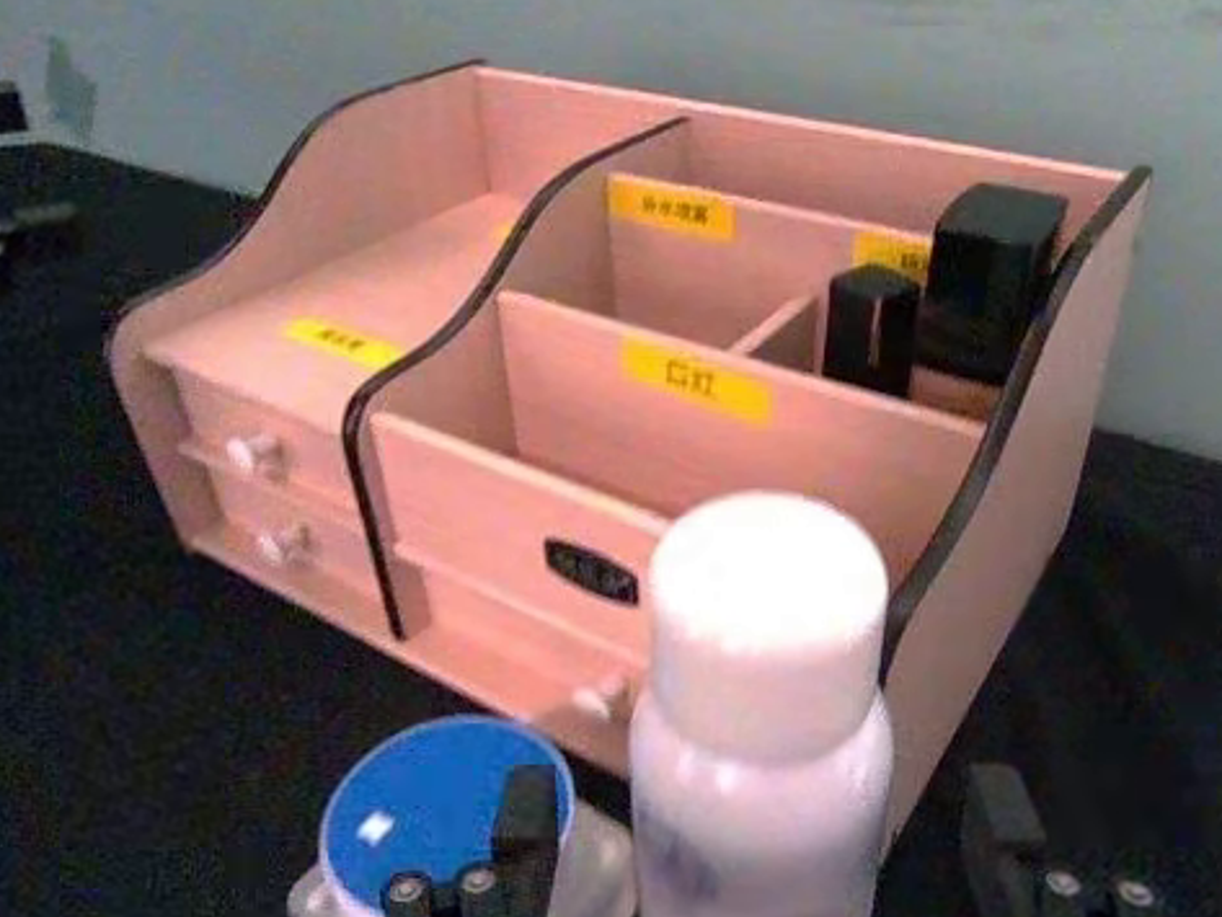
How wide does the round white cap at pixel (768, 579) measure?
About 3.2 centimeters, judging by the image.

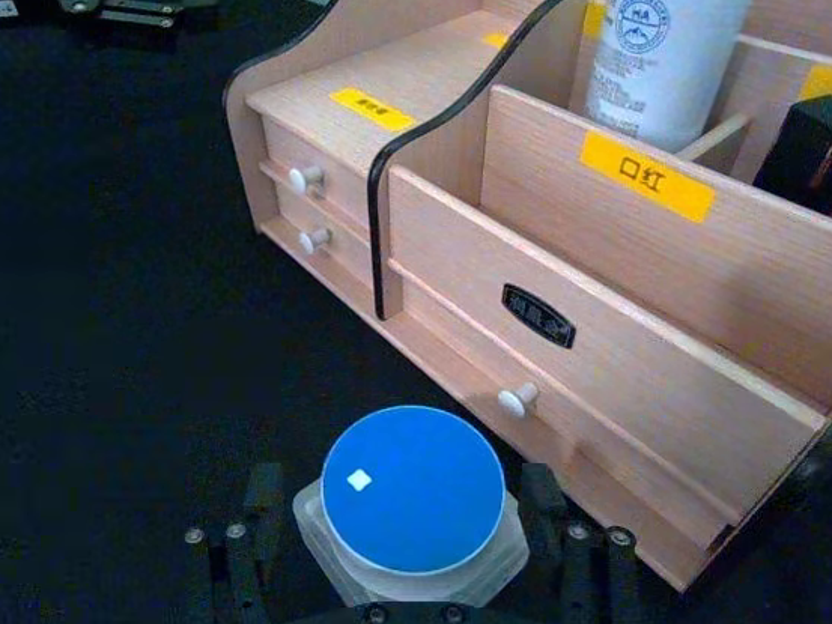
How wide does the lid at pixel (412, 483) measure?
About 5.2 centimeters, judging by the image.

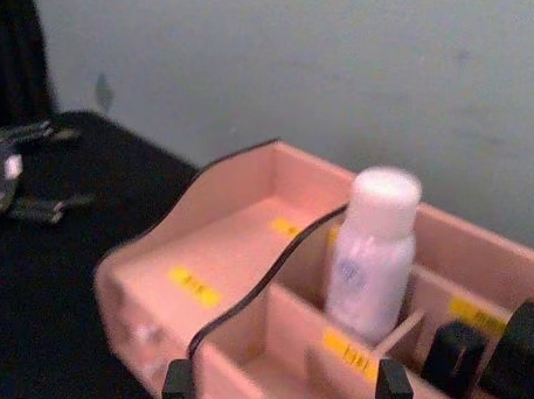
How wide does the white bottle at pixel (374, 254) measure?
About 4.0 centimeters, judging by the image.

